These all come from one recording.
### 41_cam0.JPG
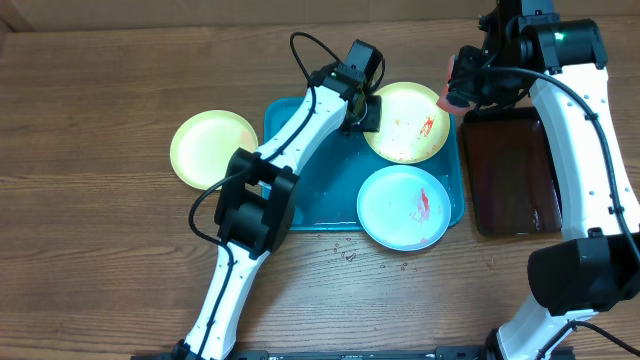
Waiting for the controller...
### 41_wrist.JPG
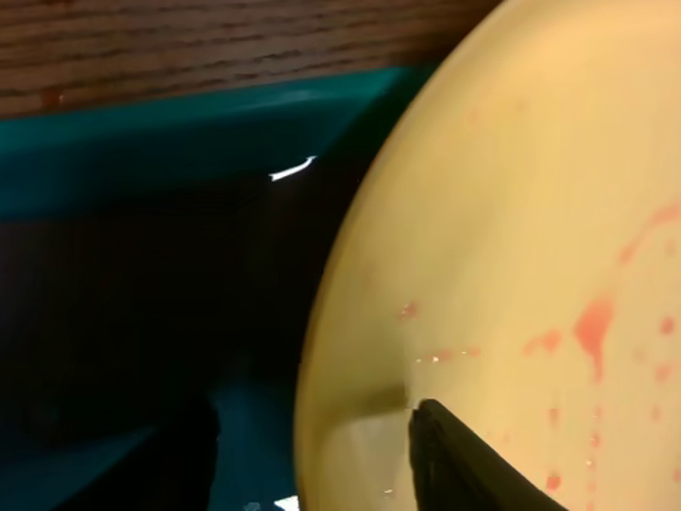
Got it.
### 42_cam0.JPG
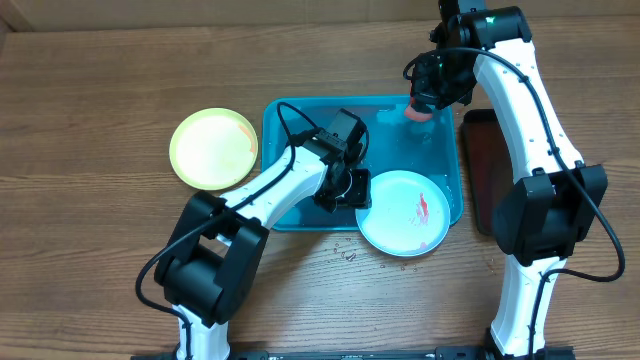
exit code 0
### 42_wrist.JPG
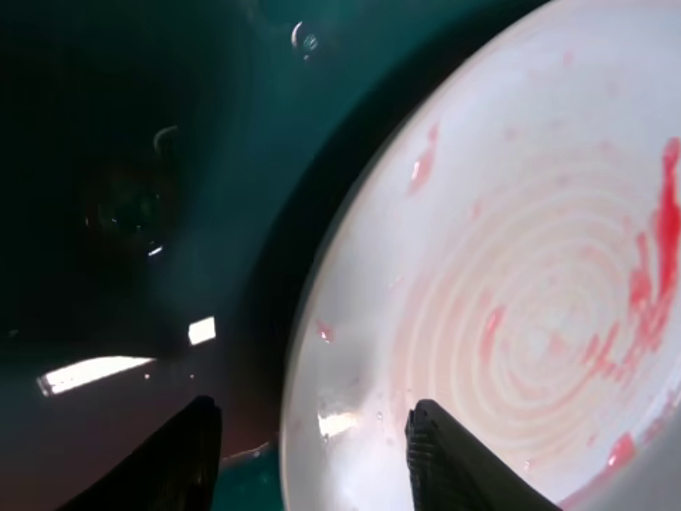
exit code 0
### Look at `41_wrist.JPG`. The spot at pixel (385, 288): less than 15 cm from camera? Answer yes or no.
Yes

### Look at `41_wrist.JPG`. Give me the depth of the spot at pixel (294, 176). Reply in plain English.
9.9 cm from the camera.

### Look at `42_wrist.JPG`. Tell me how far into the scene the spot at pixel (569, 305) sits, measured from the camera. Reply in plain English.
I'd say 14.9 cm.

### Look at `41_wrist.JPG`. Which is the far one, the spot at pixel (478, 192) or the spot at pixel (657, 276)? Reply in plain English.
I think the spot at pixel (657, 276).

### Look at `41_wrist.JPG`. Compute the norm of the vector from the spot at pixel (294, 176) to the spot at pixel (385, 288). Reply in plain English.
Just about 3.1 cm.

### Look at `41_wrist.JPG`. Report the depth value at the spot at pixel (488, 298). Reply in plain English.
11.0 cm, roughly.

